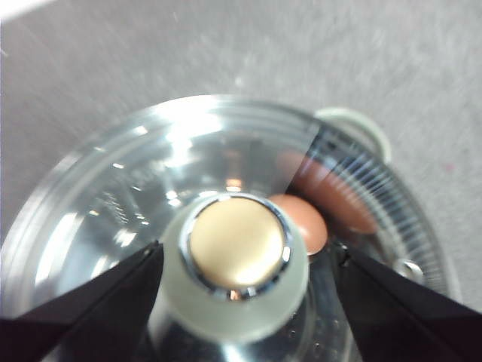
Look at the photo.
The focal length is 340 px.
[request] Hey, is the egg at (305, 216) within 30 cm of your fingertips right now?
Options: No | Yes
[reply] Yes
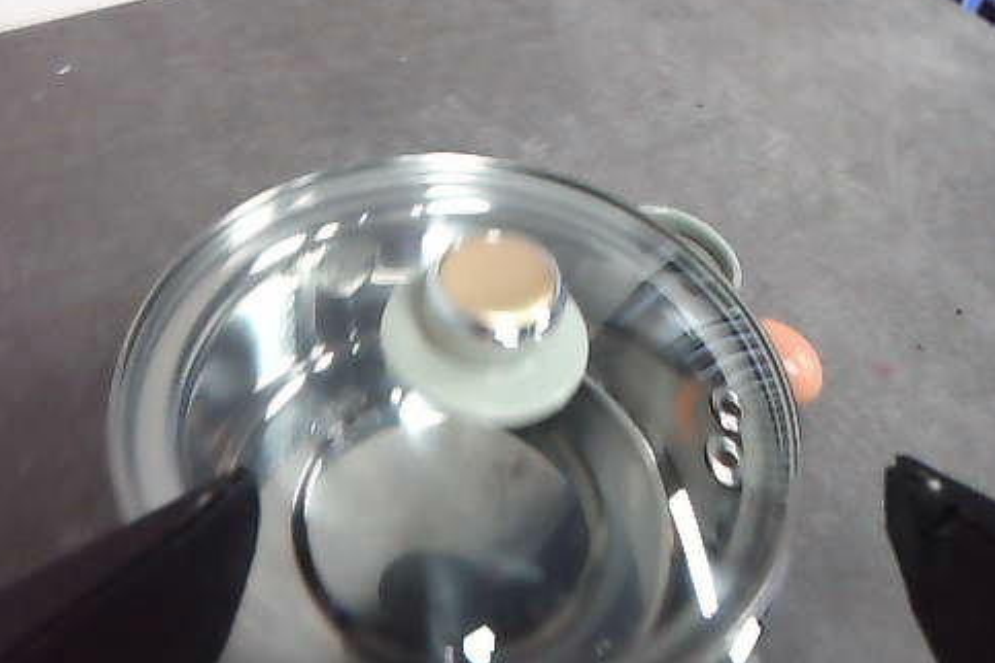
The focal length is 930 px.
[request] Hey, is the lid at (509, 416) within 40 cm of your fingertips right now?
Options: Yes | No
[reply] Yes
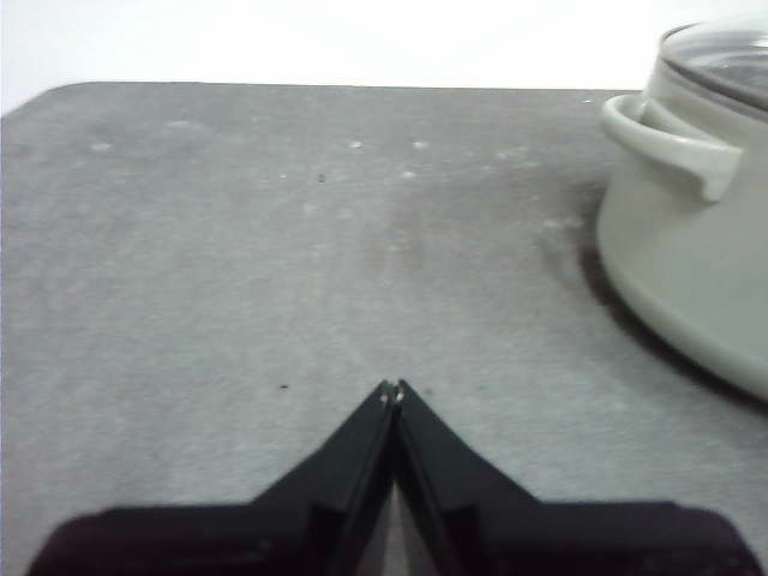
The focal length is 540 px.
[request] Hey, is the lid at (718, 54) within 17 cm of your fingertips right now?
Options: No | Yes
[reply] No
